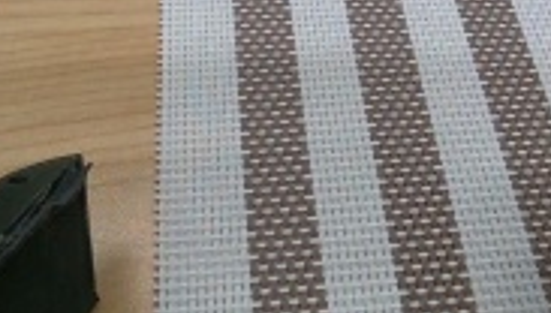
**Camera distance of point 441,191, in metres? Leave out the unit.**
0.110

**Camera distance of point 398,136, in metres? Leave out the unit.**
0.116

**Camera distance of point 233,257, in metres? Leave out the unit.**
0.105

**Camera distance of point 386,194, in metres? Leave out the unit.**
0.110

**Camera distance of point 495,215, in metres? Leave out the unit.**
0.108

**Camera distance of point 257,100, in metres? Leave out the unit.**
0.121

